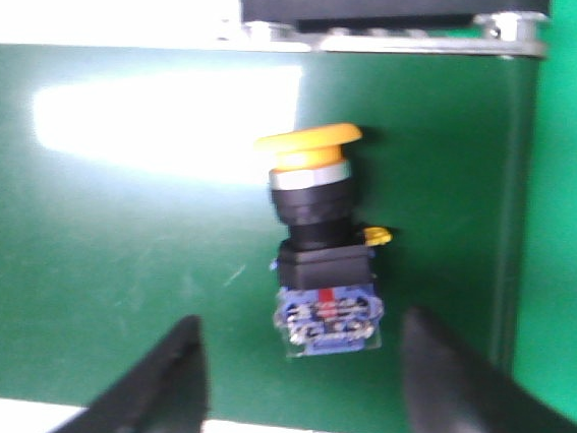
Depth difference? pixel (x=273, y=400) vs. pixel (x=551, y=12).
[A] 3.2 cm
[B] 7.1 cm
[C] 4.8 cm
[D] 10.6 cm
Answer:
A
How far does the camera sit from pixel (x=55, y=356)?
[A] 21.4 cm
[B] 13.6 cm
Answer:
A
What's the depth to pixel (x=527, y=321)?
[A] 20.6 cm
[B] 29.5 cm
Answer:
A
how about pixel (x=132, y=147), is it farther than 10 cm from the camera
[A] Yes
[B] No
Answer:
A
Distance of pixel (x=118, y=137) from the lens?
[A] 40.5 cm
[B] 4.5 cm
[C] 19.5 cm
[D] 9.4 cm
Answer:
C
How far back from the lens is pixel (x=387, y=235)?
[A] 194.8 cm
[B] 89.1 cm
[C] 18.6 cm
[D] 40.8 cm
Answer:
C
